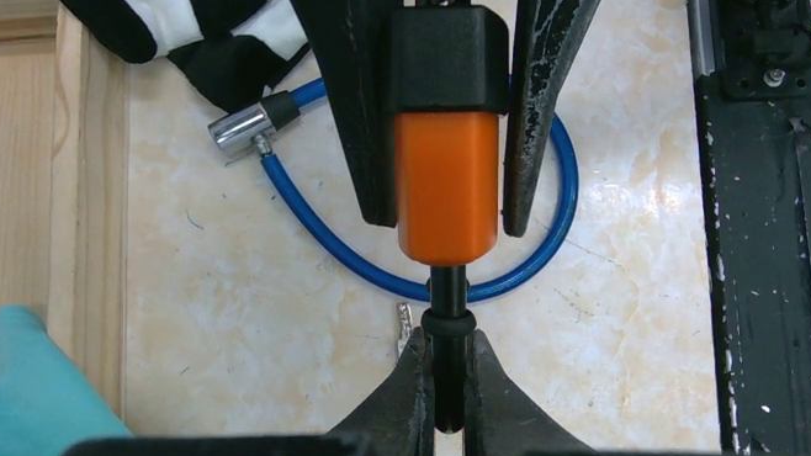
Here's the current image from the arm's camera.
Is the black stub @ 449,41 inside 100 millimetres of the manipulator's finger tips? (Y/N)
Answer:
Y
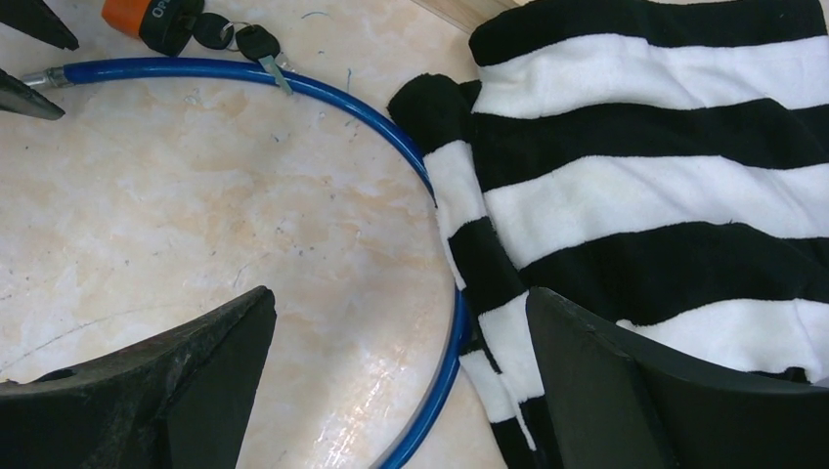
Is the black-and-white striped cloth @ 626,150 inside 330 millimetres of the manipulator's finger tips? (Y/N)
Answer:
Y
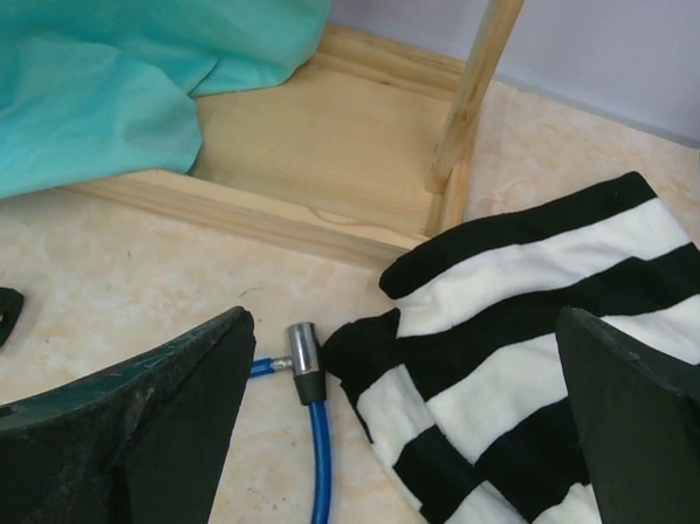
Is the black-and-white striped cloth @ 445,366 inside 210 millimetres of the manipulator's finger tips? (Y/N)
Answer:
N
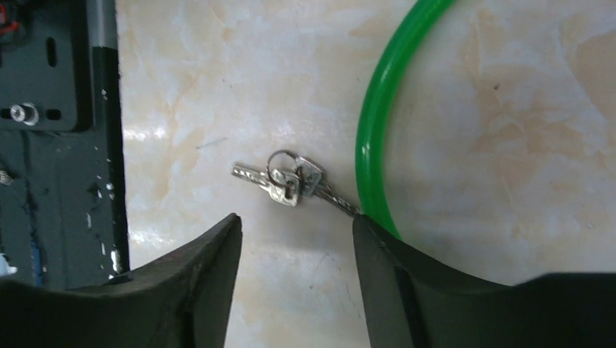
Is the key @ 285,195 inside 10 millimetres of the manipulator's finger tips? (Y/N)
Answer:
N
